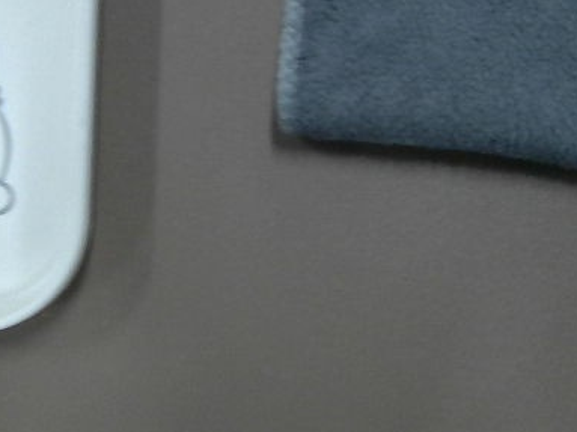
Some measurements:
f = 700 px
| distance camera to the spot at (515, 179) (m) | 0.212 |
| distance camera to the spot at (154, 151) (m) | 0.226 |
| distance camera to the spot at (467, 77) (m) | 0.203 |
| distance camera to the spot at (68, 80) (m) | 0.227 |
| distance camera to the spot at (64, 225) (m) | 0.225 |
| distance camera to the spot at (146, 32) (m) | 0.228 |
